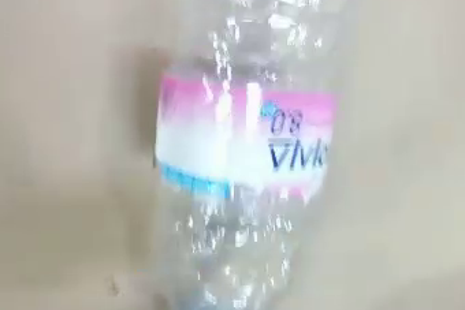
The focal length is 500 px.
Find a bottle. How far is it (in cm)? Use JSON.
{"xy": [242, 142], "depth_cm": 14.1}
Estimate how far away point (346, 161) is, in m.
0.22
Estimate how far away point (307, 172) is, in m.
0.15
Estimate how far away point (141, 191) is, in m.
0.19
